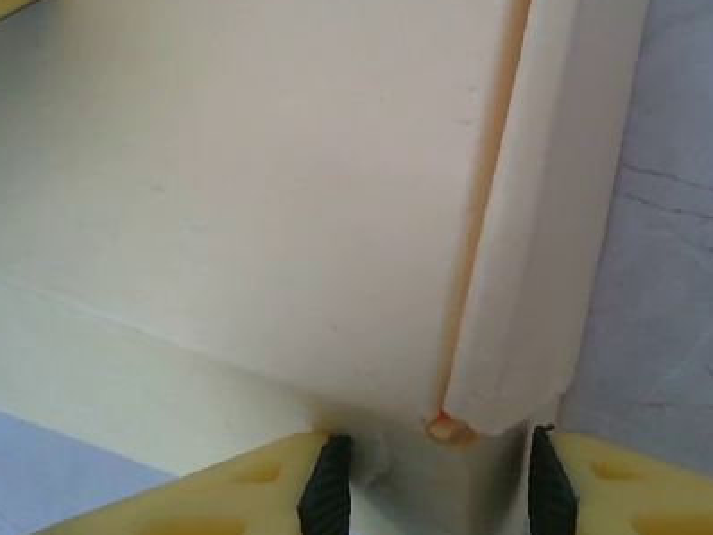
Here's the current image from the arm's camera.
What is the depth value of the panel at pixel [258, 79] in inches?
4 inches
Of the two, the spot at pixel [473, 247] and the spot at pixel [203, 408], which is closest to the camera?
The spot at pixel [473, 247]
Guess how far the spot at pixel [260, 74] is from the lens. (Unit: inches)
4 inches
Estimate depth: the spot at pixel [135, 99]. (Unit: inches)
4 inches
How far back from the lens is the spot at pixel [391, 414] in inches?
3 inches
